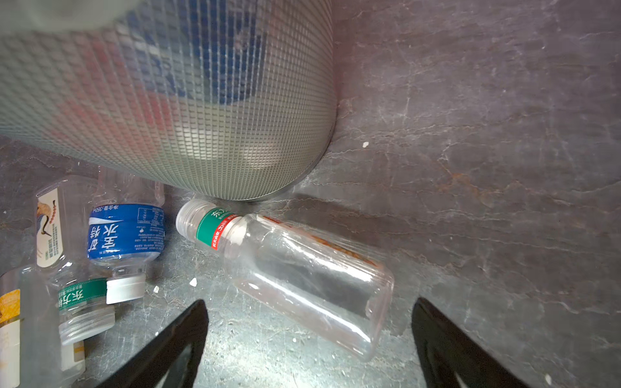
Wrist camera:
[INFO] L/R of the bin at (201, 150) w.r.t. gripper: left
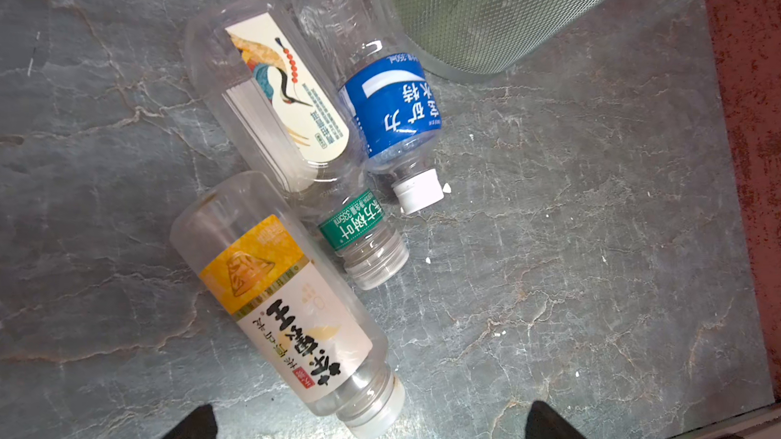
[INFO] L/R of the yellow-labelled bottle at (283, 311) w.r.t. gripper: left
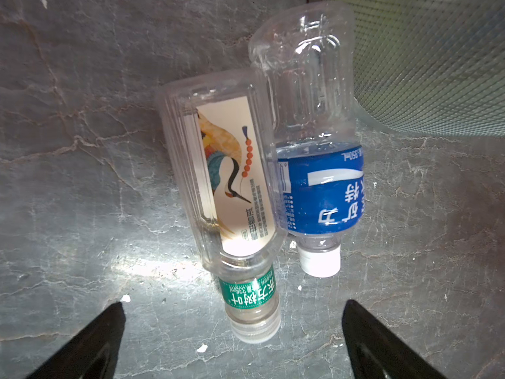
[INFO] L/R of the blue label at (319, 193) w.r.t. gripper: right
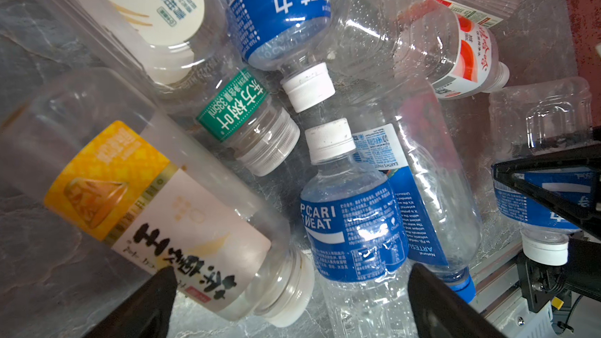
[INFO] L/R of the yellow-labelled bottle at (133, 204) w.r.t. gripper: left
